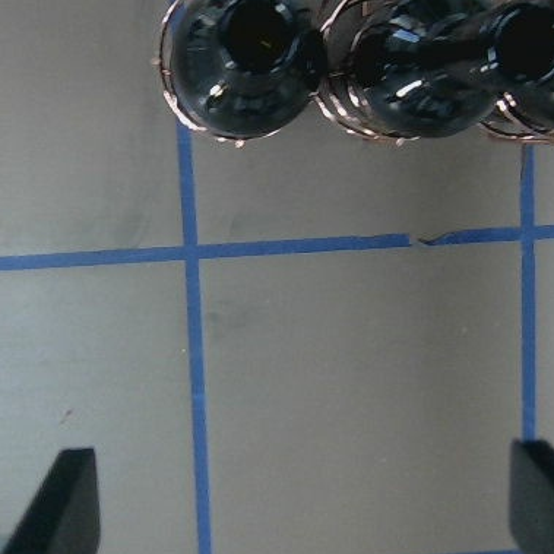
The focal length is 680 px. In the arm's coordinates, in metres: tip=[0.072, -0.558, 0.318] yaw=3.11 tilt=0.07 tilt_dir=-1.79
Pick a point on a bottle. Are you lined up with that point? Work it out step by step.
Bottle: pixel (247, 44)
Where the gripper would land: (262, 279)
Error right in the picture ≈ -0.010 m
Error up in the picture ≈ 0.125 m
Picture right, in the arm's axes = (cos(yaw), sin(yaw)) = (cos(3.11), sin(3.11)) = (-1.000, 0.032)
Picture up, in the arm's axes = (-sin(yaw), cos(yaw)) = (-0.032, -1.000)
Move = error right × picture right + error up × picture up = -0.010 × (-1.000, 0.032) + 0.125 × (-0.032, -1.000) = (0.006, -0.125) m
New position = tip + move = (0.072, -0.558) + (0.006, -0.125) = (0.078, -0.683) m
Distance to move = √(0.006² + (-0.125)²) = 0.125 m
Lined up (within 0.02 m)? 0.125 ≥ 0.02, so no
